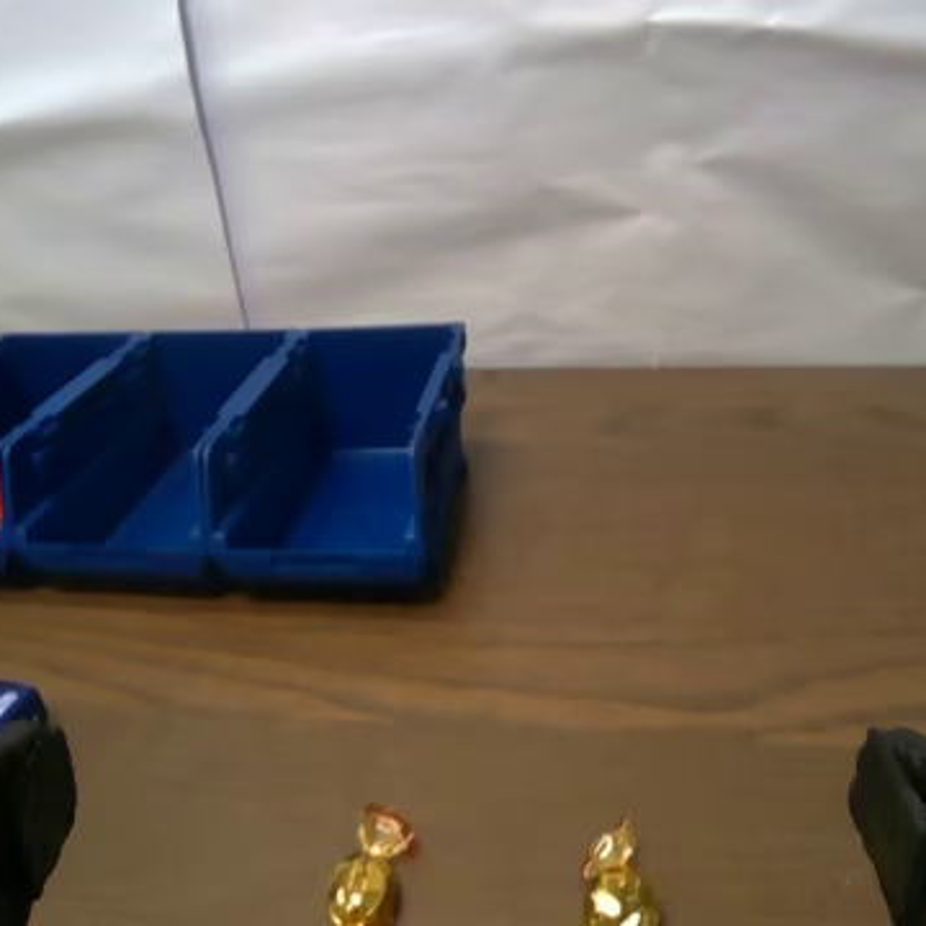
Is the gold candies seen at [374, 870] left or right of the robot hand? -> left
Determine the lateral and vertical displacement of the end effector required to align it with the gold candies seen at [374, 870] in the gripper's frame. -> left 0.033 m, then down 0.161 m
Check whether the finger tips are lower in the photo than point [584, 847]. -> no
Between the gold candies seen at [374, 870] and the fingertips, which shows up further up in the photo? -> the fingertips
